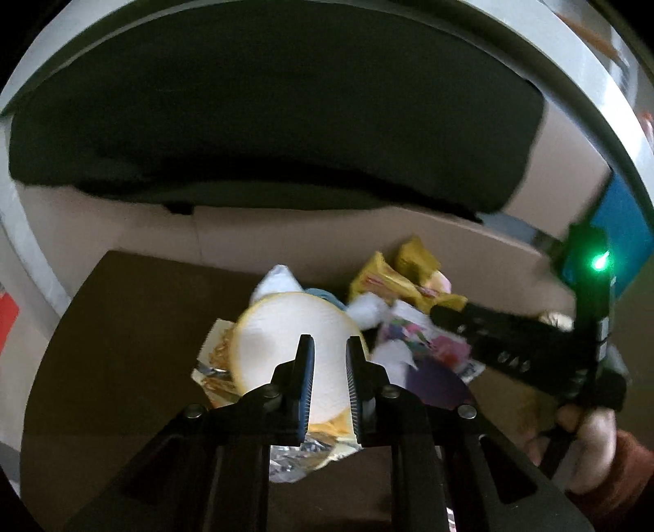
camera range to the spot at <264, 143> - 0.159 m
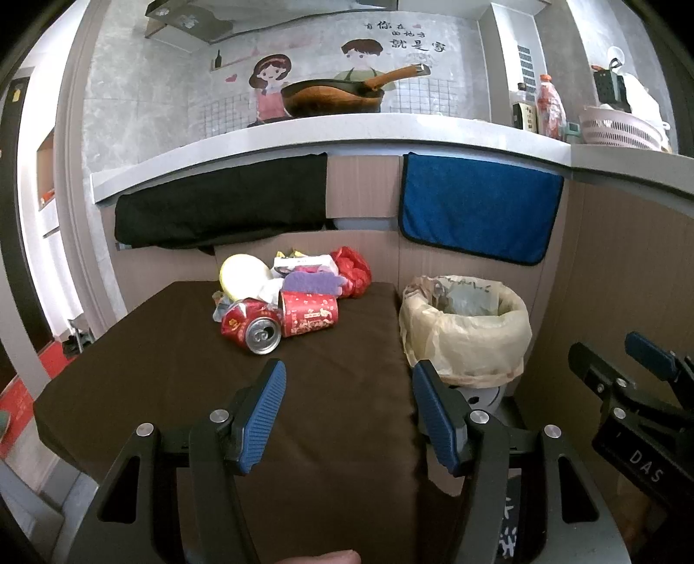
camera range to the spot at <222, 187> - 0.497 m
